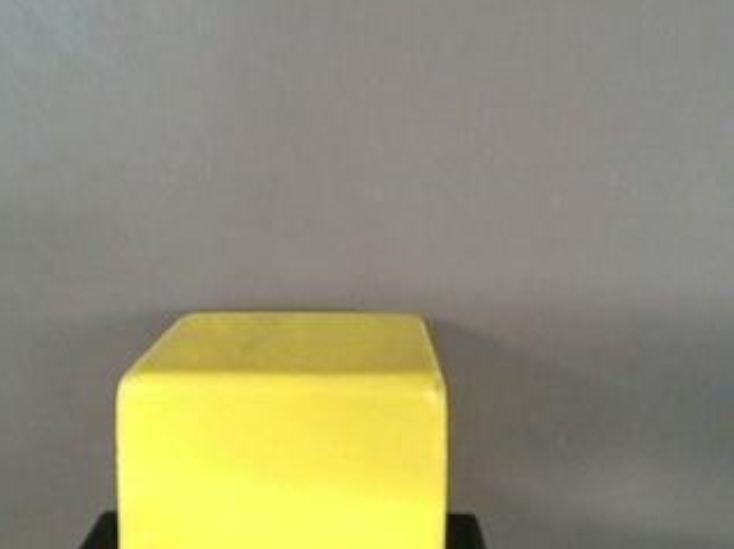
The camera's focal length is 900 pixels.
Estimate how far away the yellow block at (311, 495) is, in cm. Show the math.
Actual size ≈ 4.8 cm
Edges: (118, 495), (444, 495)
Size in the image = 444 − 118 = 326 px
Depth = focal length × actual size / size in the image = 900 × 4.8 / 326 = 13.3 cm
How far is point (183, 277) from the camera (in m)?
0.191
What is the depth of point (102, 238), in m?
0.191
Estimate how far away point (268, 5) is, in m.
0.186
